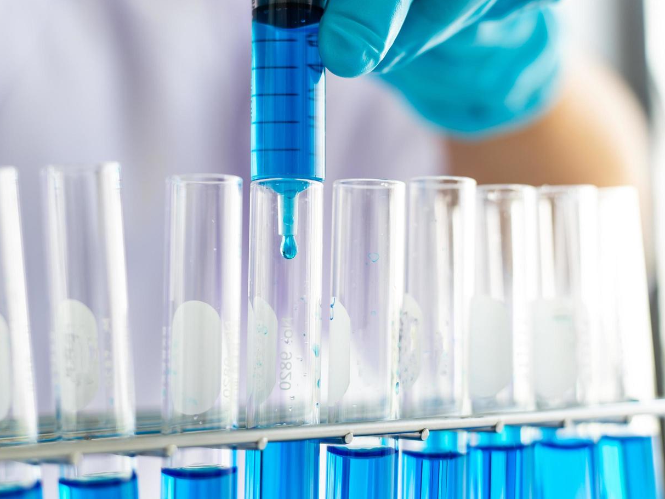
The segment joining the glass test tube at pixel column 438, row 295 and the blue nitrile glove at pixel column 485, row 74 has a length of 17.4 cm.
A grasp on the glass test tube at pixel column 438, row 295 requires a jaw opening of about 1.5 cm.
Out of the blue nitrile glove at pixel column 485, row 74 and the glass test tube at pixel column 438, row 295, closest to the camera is the glass test tube.
